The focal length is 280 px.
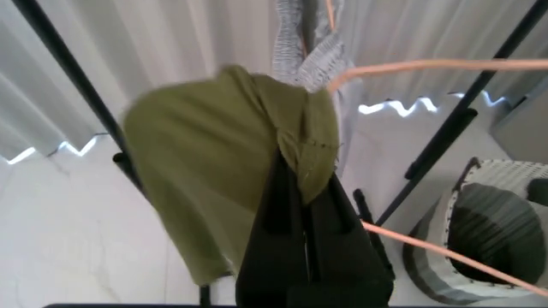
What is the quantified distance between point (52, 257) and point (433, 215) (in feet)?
4.851

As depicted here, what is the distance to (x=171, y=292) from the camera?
1080mm

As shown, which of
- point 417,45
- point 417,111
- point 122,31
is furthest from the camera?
point 417,111

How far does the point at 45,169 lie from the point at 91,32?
841 mm

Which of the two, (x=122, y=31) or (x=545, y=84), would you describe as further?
(x=545, y=84)

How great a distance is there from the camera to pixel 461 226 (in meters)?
1.139

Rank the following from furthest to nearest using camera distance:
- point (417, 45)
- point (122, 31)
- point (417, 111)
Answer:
1. point (417, 111)
2. point (417, 45)
3. point (122, 31)

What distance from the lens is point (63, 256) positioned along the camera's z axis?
1.154m

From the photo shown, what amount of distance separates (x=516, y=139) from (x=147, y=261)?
6.166 ft

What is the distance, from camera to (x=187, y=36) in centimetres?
110.0

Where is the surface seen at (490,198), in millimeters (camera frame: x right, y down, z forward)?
(823, 167, 1038)

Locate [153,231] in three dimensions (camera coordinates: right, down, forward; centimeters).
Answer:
(-52.3, 34.0, 122.2)

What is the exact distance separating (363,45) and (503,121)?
929 millimetres

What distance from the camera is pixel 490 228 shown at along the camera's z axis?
109.0 centimetres

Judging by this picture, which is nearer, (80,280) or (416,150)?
(80,280)

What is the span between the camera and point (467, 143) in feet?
4.984

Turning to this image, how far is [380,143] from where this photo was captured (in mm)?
1505

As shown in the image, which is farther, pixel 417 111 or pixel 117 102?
pixel 417 111

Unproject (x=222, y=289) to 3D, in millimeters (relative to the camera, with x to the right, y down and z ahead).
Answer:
(-197, 532, 1088)

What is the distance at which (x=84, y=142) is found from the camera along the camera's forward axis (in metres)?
1.464

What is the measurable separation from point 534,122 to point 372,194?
2.851ft

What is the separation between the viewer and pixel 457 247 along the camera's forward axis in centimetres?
110.8

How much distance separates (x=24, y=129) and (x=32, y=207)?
366 mm
